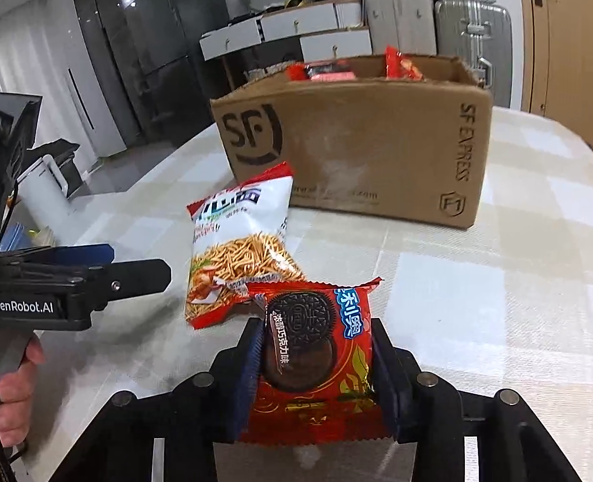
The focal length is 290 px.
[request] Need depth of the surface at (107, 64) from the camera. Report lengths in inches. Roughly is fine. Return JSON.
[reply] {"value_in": 76}
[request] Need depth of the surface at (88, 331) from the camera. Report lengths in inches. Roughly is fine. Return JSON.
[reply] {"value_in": 8}
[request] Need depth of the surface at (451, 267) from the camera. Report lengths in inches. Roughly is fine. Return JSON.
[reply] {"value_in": 7}
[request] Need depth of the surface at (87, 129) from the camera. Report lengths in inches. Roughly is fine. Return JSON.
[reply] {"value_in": 105}
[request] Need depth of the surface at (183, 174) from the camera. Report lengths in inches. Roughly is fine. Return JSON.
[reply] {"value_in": 15}
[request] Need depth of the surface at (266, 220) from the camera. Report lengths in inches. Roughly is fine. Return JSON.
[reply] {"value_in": 7}
